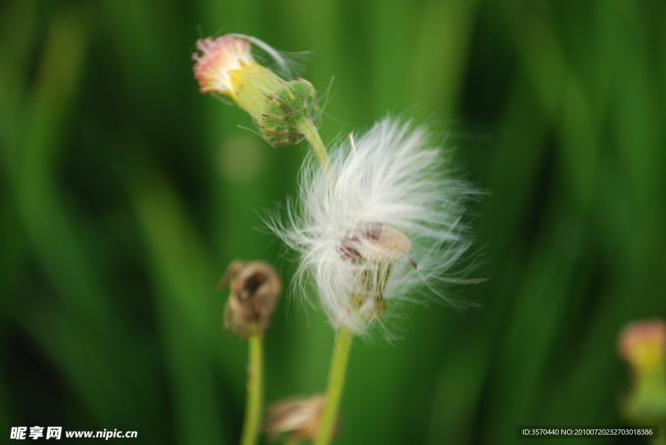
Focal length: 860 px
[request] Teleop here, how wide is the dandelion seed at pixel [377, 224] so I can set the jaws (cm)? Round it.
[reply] 2
